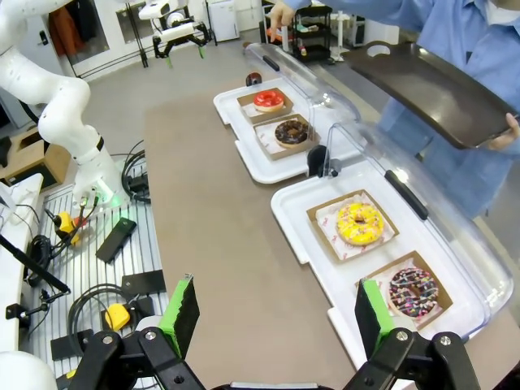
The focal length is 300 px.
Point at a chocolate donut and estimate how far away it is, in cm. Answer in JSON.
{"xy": [291, 133], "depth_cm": 75.1}
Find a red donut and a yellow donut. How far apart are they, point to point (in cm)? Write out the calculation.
Red donut: pixel (268, 101), depth ~ 85.7 cm
Yellow donut: pixel (360, 221), depth ~ 55.1 cm
Gap across the image ~ 38.2 cm
Depth gap = 85.7 - 55.1 = 30.6 cm
Total distance = sqrt(gap across the image**2 + depth gap**2) = sqrt(38.2**2 + 30.6**2) = 48.9 cm
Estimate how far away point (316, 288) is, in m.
0.508
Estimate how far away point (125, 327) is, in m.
0.616
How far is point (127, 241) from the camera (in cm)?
79.9
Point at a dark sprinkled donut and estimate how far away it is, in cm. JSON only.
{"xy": [414, 290], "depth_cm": 44.0}
